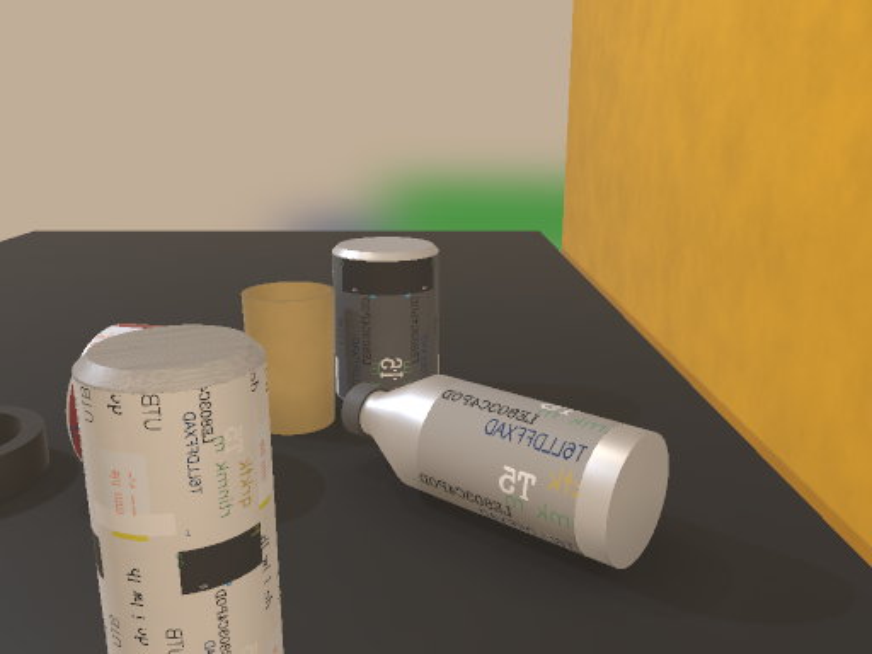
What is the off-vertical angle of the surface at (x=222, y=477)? 0°
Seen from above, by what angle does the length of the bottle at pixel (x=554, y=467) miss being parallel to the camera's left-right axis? 40°
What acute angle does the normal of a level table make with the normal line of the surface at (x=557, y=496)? 79°
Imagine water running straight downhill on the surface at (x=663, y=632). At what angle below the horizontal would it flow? 0°
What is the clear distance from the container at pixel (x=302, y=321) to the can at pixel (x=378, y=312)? 1 centimeter
